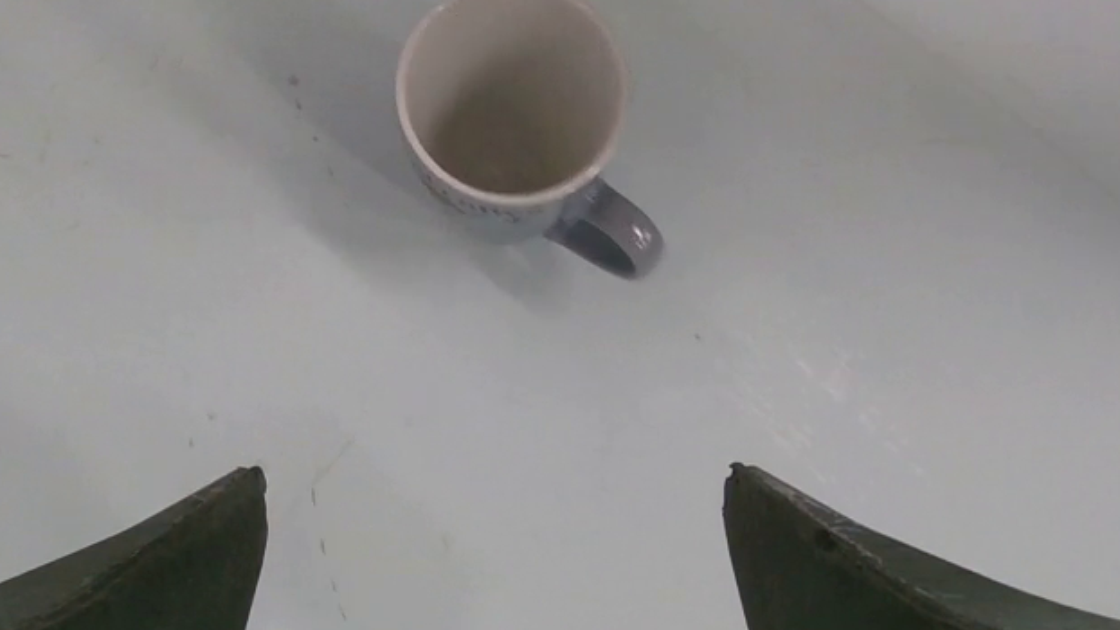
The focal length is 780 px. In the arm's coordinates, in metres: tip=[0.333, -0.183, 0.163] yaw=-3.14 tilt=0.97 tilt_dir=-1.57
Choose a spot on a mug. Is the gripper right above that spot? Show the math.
Mug: pixel (512, 67)
Spot straight below the gripper: (500, 477)
Error right in the picture ≈ 0.004 m
Error up in the picture ≈ 0.139 m
Picture right, in the arm's axes = (cos(yaw), sin(yaw)) = (cos(-3.14), sin(-3.14)) = (-1.000, -0.002)
Picture up, in the arm's axes = (-sin(yaw), cos(yaw)) = (0.002, -1.000)
Move = error right × picture right + error up × picture up = 0.004 × (-1.000, -0.002) + 0.139 × (0.002, -1.000) = (-0.004, -0.139) m
New position = tip + move = (0.333, -0.183) + (-0.004, -0.139) = (0.329, -0.322) m
Distance to move = √((-0.004)² + (-0.139)²) = 0.139 m
Lined up (within 0.02 m)? 0.139 ≥ 0.02, so no
